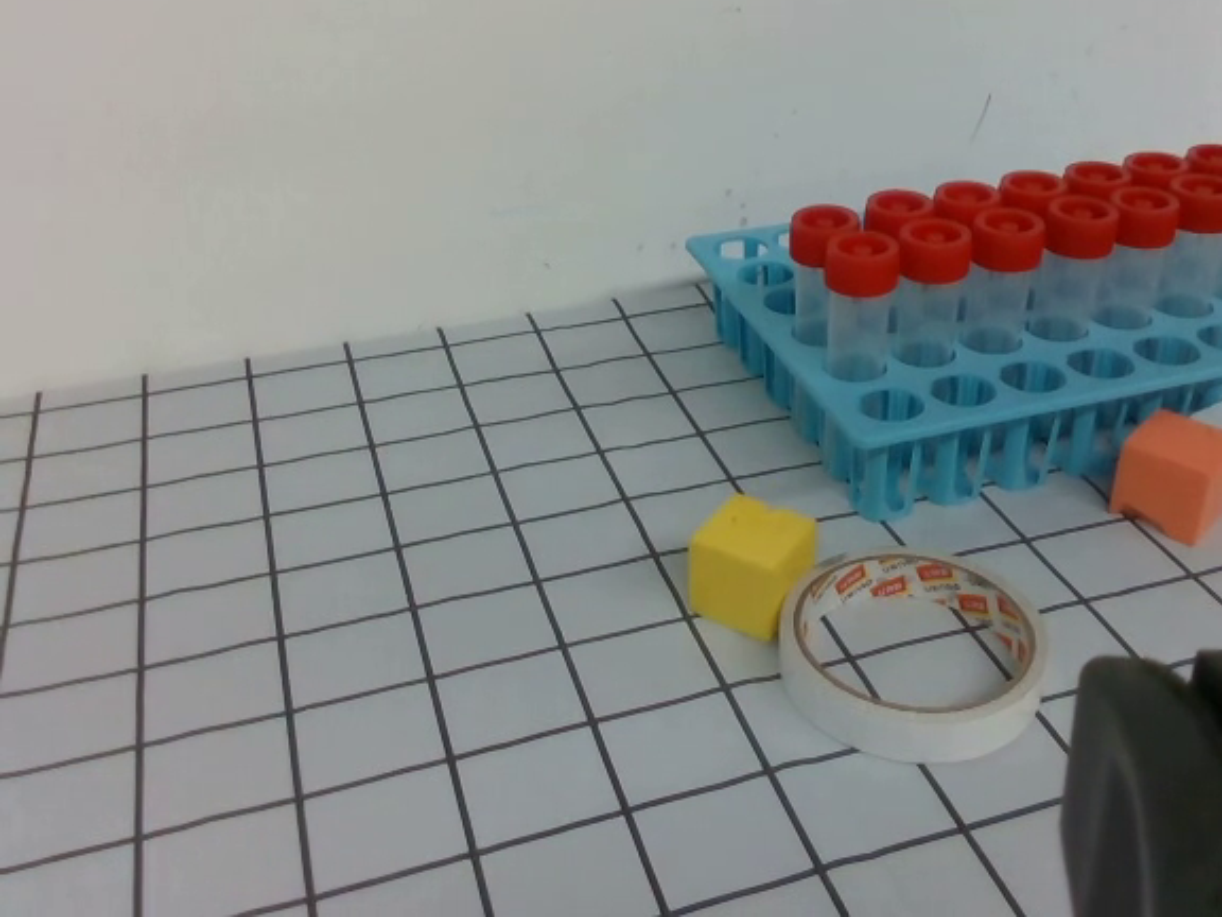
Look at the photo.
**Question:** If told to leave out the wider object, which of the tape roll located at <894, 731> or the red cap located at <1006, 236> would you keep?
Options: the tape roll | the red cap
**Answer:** the red cap

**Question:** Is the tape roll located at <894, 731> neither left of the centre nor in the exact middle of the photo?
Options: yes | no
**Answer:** yes

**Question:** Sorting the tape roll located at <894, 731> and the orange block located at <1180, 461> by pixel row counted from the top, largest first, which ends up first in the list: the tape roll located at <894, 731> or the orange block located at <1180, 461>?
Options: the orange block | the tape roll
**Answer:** the tape roll

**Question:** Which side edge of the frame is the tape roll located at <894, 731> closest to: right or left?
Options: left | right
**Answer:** right

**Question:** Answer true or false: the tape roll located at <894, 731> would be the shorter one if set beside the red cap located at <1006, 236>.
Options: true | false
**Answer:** false

